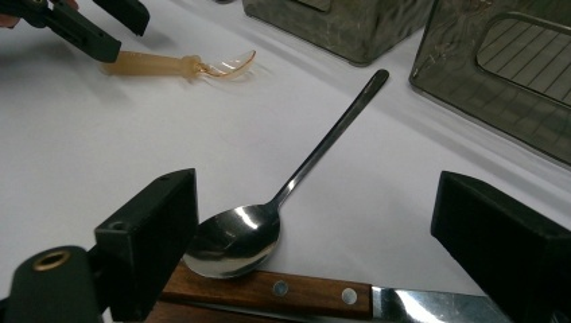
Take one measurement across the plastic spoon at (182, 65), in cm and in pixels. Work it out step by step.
Actual span ≈ 11.6 cm
Edge pixels: (103, 65), (249, 65)
Span in the image = 249 − 103 = 146 px
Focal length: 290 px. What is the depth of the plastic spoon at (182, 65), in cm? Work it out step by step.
Depth = focal length × actual span ÷ span in the image = 290 × 11.6 ÷ 146 = 23.0 cm
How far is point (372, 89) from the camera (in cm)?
20.6
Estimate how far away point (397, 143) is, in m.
0.17
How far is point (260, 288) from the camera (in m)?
0.12
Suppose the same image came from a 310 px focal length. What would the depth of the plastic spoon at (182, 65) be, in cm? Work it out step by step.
Depth = focal length × actual span ÷ span in the image = 310 × 11.6 ÷ 146 = 24.6 cm
